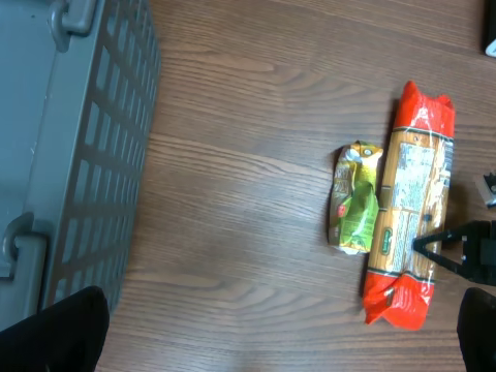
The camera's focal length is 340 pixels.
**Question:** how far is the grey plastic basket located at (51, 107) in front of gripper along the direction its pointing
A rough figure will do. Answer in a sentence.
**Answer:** In the pointing direction, the distance still to close between the jaws and the grey plastic basket located at (51, 107) is 106mm.

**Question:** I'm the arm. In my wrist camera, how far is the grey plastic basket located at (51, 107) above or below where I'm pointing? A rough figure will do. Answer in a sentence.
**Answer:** In the gripper frame, the grey plastic basket located at (51, 107)'s up/down displacement from the approach line is 32mm up.

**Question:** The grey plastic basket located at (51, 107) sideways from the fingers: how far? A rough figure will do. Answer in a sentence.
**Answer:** The off-center distance of the grey plastic basket located at (51, 107) from the gripper centerline is 120mm to the left.

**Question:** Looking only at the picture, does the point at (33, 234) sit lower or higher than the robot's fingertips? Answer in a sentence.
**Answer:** The point at (33, 234) is higher in the picture.

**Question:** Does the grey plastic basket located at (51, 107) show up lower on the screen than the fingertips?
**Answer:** No.

